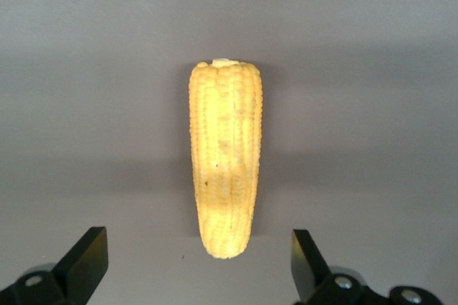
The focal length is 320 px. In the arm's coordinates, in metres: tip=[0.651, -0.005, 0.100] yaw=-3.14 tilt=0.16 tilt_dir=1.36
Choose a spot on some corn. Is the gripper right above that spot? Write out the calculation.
Corn: pixel (226, 156)
Spot straight below the gripper: (209, 185)
Error right in the picture ≈ 0.012 m
Error up in the picture ≈ 0.022 m
Picture right, in the arm's axes = (cos(yaw), sin(yaw)) = (cos(-3.14), sin(-3.14)) = (-1.000, -0.002)
Picture up, in the arm's axes = (-sin(yaw), cos(yaw)) = (0.002, -1.000)
Move = error right × picture right + error up × picture up = 0.012 × (-1.000, -0.002) + 0.022 × (0.002, -1.000) = (-0.012, -0.022) m
New position = tip + move = (0.651, -0.005) + (-0.012, -0.022) = (0.639, -0.027) m
Distance to move = √((-0.012)² + (-0.022)²) = 0.025 m
Lined up (within 0.02 m)? 0.025 ≥ 0.02, so no
